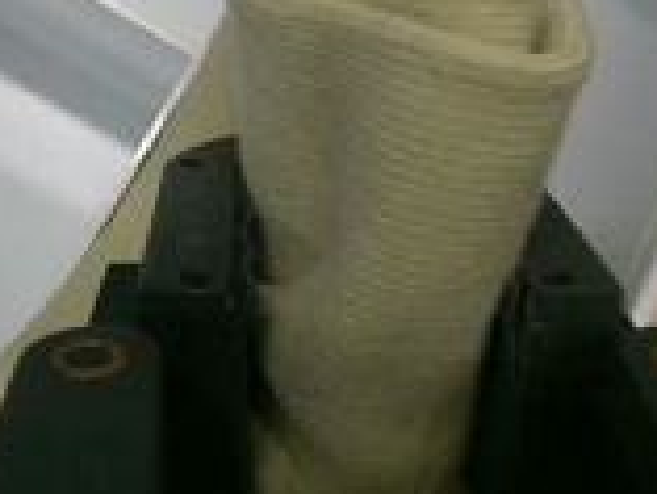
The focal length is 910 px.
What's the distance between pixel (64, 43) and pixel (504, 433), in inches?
It comes to 4.4 in.

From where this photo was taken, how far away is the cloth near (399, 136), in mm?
Roughly 69 mm from the viewpoint.

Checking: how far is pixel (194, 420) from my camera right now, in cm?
Somewhere near 7.8 cm.

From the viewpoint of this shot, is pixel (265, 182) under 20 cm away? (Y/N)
Y

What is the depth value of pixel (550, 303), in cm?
About 7.6 cm from the camera.

